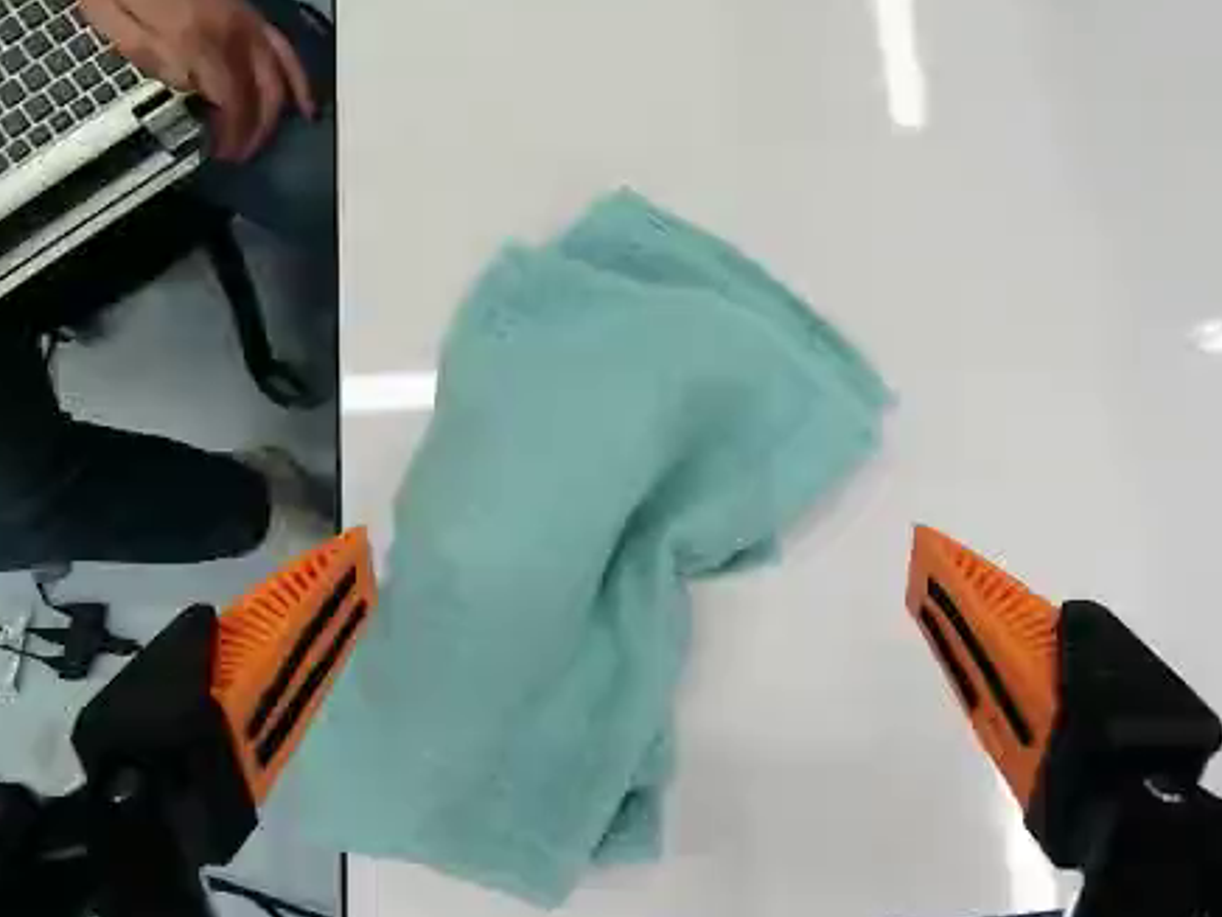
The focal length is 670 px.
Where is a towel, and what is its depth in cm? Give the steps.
Pixel: (589, 511)
Edge pixels: (405, 860), (735, 251)
Size in pixels = √((735 − 405)² + (860 − 251)²) = 693 px
Physical size ≈ 24.1 cm
Depth = focal length × physical size / size in pixels = 670 × 24.1 / 693 = 23.3 cm
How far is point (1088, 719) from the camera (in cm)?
9.7
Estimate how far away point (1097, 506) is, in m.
0.256
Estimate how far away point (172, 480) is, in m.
0.683
